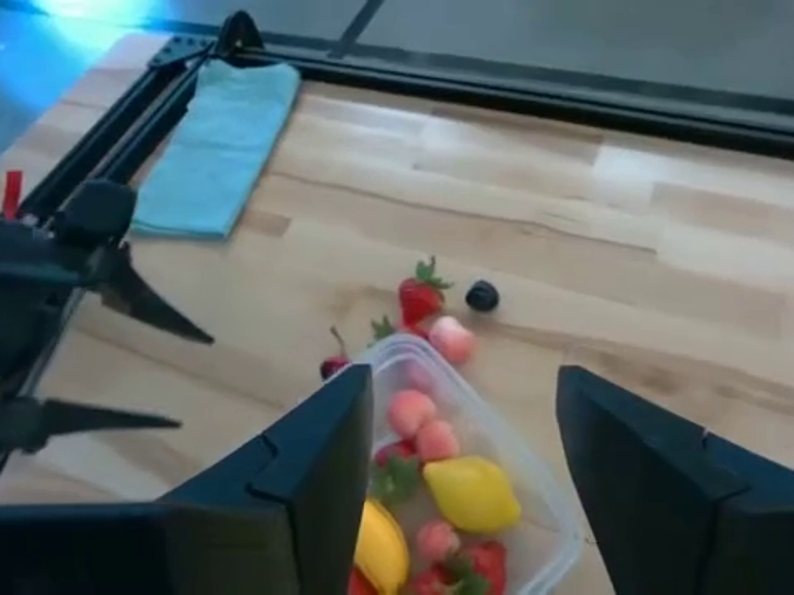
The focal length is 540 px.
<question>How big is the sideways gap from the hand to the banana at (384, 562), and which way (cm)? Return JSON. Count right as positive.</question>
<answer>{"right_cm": -4}</answer>
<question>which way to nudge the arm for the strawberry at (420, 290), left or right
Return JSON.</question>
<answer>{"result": "left"}</answer>
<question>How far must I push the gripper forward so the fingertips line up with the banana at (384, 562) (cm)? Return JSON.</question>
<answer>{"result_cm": 14}</answer>
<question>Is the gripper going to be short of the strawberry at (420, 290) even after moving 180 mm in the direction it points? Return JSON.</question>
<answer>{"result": true}</answer>
